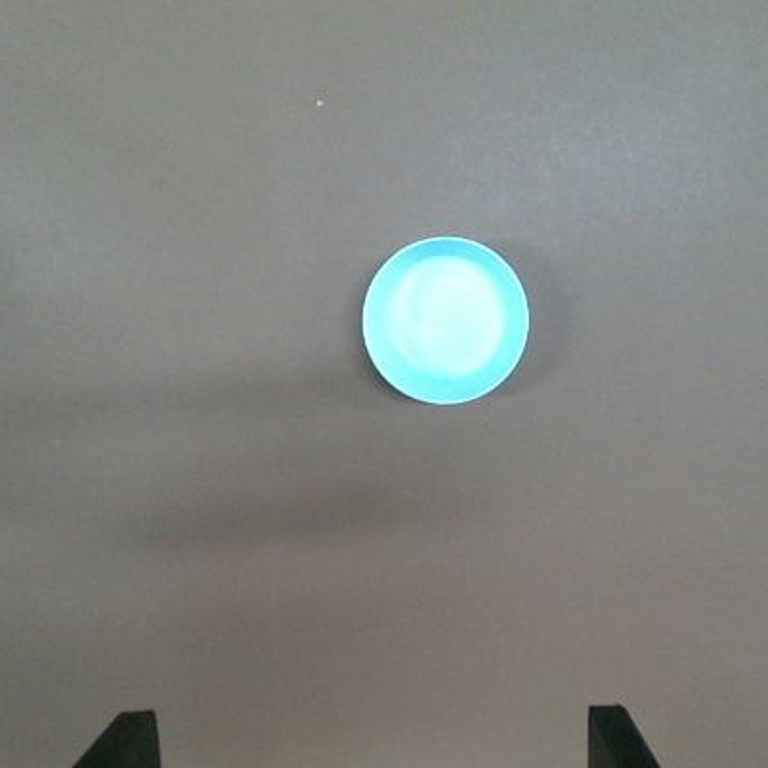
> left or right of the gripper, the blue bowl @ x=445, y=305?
Right
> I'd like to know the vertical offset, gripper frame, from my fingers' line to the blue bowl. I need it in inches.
Up by 5.0 in
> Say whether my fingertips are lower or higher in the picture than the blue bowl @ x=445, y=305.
Lower
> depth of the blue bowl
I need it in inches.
Approximately 21.6 in
